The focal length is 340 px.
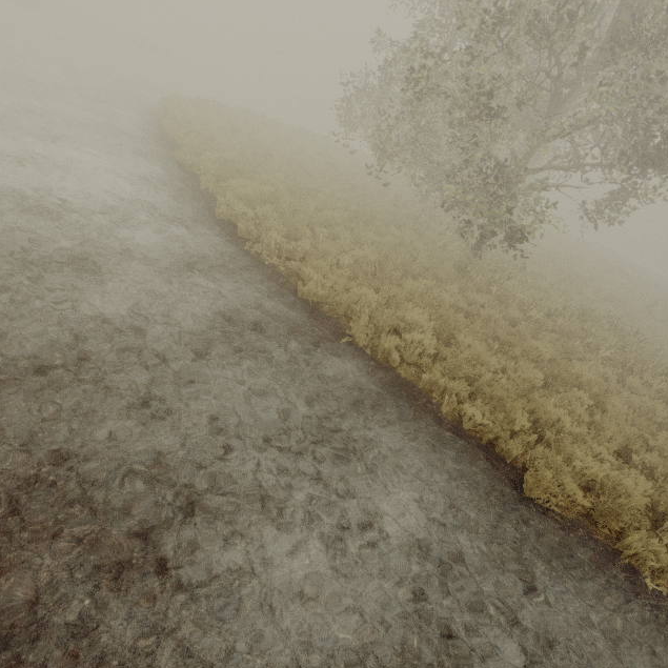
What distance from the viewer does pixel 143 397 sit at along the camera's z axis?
13.5 feet

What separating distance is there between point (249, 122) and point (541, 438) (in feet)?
74.6

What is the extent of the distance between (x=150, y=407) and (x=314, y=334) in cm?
306

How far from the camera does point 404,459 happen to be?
187 inches

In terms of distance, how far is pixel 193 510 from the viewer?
10.9 feet

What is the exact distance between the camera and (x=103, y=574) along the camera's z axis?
2.72 meters

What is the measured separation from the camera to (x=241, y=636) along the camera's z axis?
107 inches

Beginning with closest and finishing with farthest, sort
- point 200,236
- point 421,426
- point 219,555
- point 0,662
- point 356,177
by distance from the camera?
point 0,662 → point 219,555 → point 421,426 → point 200,236 → point 356,177

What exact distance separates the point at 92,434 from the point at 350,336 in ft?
14.3

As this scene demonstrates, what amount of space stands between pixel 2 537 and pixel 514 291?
12868 mm

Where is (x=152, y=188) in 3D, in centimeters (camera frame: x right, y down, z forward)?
(-489, -390, 906)

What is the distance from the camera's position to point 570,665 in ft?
11.2

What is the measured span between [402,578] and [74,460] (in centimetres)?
352

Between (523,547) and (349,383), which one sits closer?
(523,547)

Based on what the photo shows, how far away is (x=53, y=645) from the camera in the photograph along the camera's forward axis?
2.34 metres

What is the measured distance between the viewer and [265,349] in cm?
555

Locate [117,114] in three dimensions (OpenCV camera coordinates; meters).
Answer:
(-8.78, -8.91, 13.66)

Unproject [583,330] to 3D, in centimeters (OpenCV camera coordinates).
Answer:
(756, -10, 1020)

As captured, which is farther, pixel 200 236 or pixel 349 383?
pixel 200 236

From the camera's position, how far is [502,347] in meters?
8.61

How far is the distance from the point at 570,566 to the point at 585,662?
102 cm

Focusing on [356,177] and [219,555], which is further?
[356,177]

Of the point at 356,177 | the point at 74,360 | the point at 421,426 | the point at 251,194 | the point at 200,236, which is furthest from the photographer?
the point at 356,177
